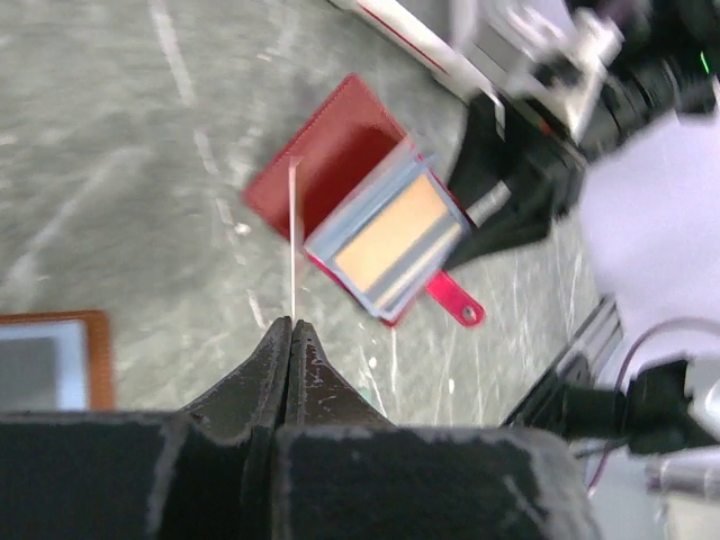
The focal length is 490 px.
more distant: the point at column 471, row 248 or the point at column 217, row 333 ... The point at column 471, row 248.
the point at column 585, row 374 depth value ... 65.9cm.
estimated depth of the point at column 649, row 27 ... 31.1cm.
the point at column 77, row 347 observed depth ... 20.4cm.
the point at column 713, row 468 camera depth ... 78.6cm.
